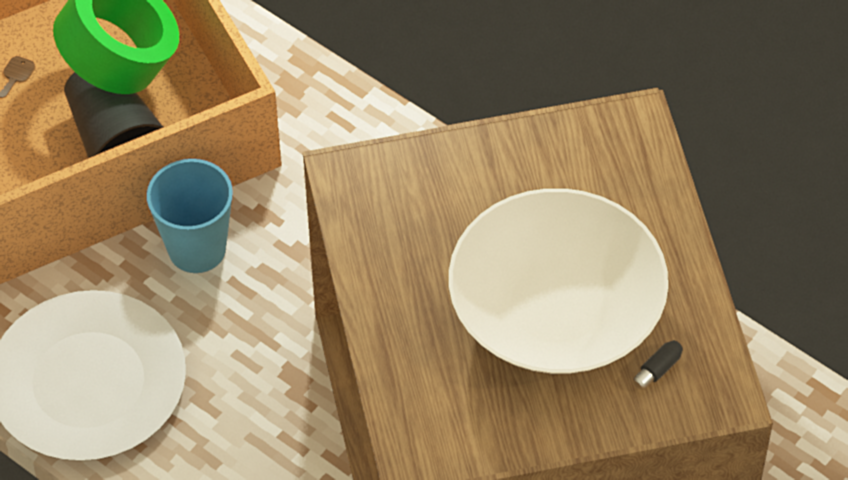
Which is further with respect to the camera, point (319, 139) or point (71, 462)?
point (319, 139)

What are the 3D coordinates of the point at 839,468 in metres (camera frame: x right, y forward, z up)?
(0.372, 2.430, -0.205)

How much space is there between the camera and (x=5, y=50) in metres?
2.695

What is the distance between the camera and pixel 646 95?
233.5 cm

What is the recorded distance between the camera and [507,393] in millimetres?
2171

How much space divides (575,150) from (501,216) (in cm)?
11.5

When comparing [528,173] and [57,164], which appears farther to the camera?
[57,164]

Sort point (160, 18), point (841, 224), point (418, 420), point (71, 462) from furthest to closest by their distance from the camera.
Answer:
point (841, 224), point (160, 18), point (71, 462), point (418, 420)

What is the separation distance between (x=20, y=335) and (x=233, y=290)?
20.2 cm

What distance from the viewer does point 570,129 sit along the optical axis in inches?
91.18

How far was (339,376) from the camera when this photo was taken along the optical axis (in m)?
2.481

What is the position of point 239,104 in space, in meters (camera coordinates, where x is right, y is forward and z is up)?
(-0.171, 2.511, 0.125)

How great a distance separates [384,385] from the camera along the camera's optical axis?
217.6 cm

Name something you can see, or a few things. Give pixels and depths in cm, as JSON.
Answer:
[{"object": "plate", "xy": [89, 375], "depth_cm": 248.5}, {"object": "bowl", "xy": [558, 280], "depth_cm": 222.6}]

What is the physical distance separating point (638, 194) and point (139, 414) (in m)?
0.511

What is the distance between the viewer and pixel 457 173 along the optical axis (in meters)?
2.291

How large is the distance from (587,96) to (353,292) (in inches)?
56.77

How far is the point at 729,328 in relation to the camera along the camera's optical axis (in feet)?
7.231
